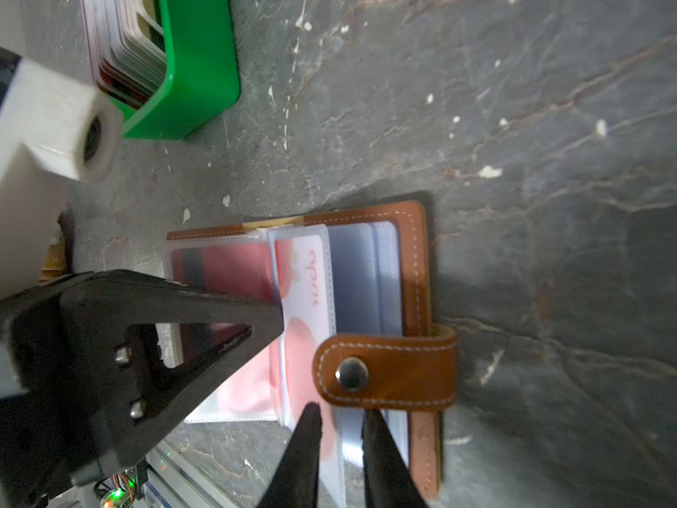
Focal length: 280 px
the surface at (109, 383)–the whitish-pink credit card at (309, 282) distance (mm) = 78
the green tray at (199, 79)–the tan leather card holder at (414, 263) distance (mm) = 125
the surface at (36, 176)–the surface at (24, 157) distance (mm) = 9
the snap strap at (388, 374)–the surface at (304, 226) distance (mm) = 71
the surface at (430, 342)–the surface at (188, 54) distance (mm) = 147
the green tray at (199, 79) z-depth (mm) = 133
